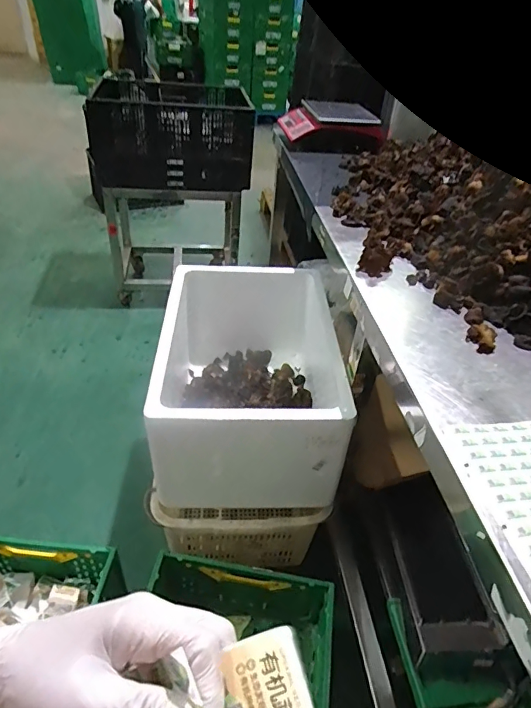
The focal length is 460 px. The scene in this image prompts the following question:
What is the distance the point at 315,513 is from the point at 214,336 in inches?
24.21

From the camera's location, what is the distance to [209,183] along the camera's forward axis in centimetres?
173.3

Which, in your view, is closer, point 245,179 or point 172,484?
point 172,484

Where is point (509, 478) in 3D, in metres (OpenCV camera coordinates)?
(0.278, 0.141, 0.523)

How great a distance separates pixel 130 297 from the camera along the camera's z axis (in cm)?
201.5

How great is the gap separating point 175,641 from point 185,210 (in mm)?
2773

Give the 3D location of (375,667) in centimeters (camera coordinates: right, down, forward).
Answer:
(21.3, 60.9, 89.3)

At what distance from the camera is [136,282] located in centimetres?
201.3

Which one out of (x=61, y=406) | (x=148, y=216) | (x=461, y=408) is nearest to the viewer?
(x=461, y=408)

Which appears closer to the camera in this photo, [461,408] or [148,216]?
[461,408]

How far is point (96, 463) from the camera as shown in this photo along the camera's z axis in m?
1.476

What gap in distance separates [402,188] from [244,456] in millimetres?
723

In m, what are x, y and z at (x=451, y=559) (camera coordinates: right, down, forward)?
(0.351, 0.386, 0.866)

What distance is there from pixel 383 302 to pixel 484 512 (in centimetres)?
42.7

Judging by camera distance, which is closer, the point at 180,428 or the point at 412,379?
the point at 412,379

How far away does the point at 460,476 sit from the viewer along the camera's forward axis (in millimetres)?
533

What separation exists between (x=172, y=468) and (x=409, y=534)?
20.39 inches

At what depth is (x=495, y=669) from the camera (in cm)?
84.3

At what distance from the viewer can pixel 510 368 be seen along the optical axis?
698mm

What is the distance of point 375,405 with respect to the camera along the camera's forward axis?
1118 mm

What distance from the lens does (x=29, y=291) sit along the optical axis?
6.802 feet

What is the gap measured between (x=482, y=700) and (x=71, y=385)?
1476 mm

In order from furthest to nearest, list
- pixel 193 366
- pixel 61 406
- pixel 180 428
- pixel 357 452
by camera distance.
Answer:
1. pixel 61 406
2. pixel 193 366
3. pixel 357 452
4. pixel 180 428
